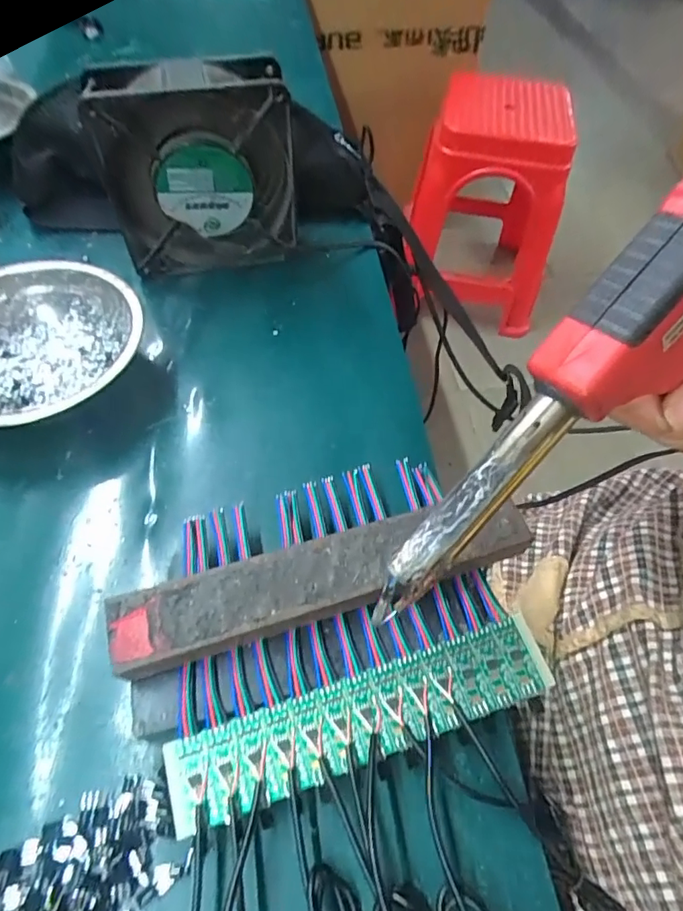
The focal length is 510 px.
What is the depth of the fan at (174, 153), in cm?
33.9
